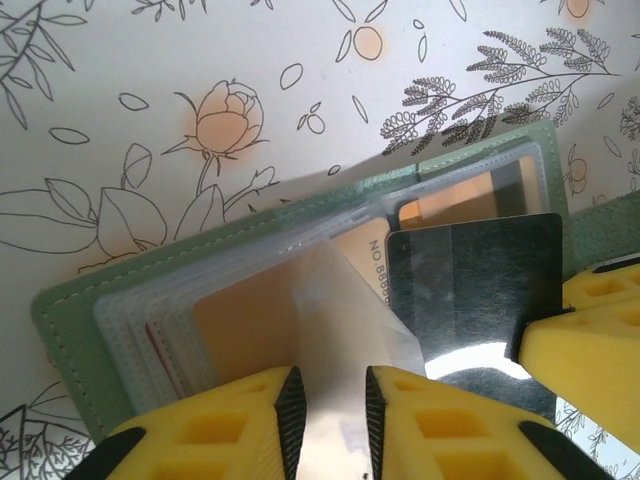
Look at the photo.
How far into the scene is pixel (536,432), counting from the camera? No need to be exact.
The depth is 59mm.
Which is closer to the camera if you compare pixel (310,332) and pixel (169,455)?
Going with pixel (169,455).
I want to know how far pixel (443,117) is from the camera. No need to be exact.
Maybe 123mm.
